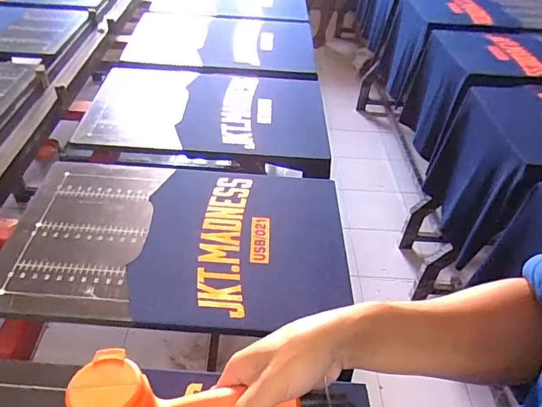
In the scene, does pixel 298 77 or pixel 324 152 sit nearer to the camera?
pixel 324 152

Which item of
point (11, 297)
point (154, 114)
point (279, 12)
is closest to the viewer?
point (11, 297)

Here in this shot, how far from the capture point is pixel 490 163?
1.415 metres

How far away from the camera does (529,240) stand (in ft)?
3.978

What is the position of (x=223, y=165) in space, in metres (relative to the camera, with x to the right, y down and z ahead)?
(-0.108, -0.082, 0.990)

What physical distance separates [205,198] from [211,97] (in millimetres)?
443

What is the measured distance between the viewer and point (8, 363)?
57.1 centimetres

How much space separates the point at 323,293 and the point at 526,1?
227.8 centimetres

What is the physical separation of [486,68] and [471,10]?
767mm

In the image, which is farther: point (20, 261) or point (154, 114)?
point (154, 114)

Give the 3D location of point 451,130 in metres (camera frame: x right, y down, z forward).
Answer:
(0.606, -0.239, 1.590)

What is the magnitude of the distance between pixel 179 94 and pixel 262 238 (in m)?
0.674

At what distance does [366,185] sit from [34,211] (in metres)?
2.090

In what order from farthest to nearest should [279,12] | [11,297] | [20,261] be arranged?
[279,12] > [20,261] > [11,297]

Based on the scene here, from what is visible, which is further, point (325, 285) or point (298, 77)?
point (298, 77)

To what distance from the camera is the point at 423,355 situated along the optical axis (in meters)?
0.389

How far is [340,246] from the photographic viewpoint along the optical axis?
2.740ft

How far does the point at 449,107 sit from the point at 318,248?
1.025 m

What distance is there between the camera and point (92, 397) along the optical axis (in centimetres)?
32.3

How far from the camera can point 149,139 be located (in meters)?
1.312

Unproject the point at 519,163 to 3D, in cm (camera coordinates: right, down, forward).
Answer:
(60.6, -9.1, 115.7)

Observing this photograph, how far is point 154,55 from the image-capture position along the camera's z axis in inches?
62.55

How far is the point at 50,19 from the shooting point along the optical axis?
63.50 inches
